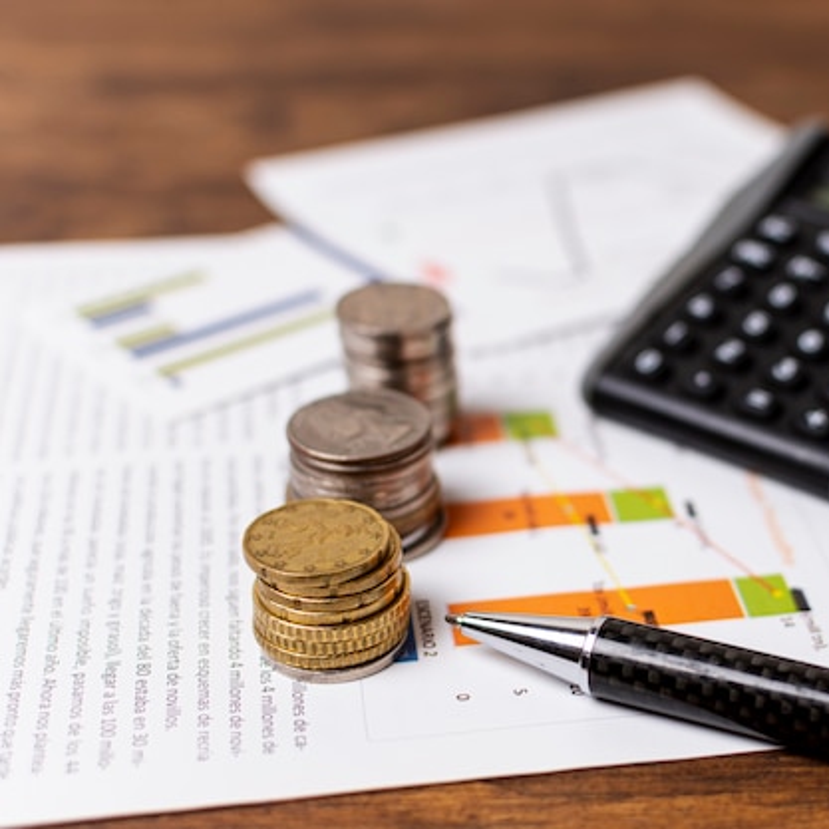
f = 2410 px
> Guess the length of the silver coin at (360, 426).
approx. 0.025 meters
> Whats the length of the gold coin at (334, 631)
approx. 0.023 meters
